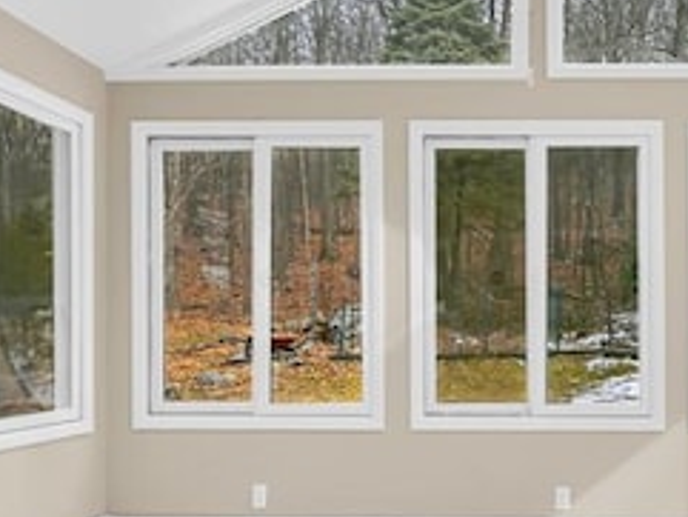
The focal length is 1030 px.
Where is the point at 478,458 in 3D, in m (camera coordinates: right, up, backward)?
(0.72, -1.08, -5.47)

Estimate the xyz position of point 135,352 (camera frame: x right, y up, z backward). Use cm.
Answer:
(-110, -52, -589)

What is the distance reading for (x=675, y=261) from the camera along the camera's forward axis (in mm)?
5341

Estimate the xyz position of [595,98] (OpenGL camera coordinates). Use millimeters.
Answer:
(1359, 868, -5497)

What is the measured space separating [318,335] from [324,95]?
4.28ft

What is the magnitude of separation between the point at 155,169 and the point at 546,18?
2.30 m

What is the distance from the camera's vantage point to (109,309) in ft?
19.5

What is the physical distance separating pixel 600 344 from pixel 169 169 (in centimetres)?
257

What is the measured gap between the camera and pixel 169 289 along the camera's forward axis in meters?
5.98

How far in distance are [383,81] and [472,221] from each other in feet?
2.93

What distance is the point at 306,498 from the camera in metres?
5.64

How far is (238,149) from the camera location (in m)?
5.96

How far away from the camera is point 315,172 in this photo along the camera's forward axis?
19.1ft

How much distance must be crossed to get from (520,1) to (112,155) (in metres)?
2.37

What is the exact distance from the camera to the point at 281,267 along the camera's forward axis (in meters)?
5.83

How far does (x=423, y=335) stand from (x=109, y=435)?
5.88 feet

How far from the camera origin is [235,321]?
5.90 m

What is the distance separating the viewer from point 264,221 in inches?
230
